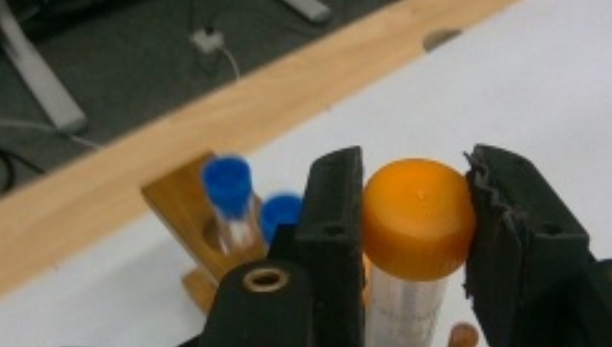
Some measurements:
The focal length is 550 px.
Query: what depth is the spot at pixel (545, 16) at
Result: 0.463 m
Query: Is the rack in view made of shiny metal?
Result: No, it looks wooden
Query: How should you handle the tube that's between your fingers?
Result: Grip it gently and keep it upright
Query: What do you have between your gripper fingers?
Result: A clear tube with an orange cap
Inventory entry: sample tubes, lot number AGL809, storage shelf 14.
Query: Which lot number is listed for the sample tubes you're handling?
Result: The sample tubes are listed under lot number AGL809.
